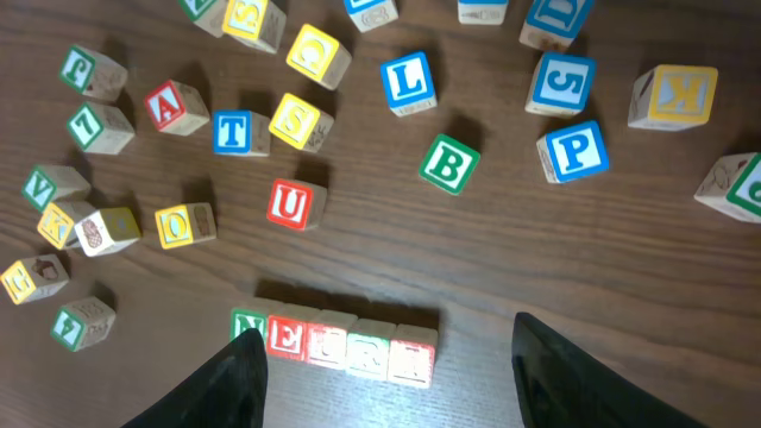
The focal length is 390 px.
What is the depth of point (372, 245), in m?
0.290
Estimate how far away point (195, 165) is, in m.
0.321
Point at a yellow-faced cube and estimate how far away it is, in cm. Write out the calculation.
Pixel: (299, 119)
Edges: (276, 111), (326, 139)
Size in pixels = √((326 − 276)² + (139 − 111)²) = 57 px
Actual size ≈ 4.0 cm
Distance = focal length × actual size ÷ size in pixels = 390 × 4.0 ÷ 57 = 27.4 cm
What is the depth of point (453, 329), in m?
0.280
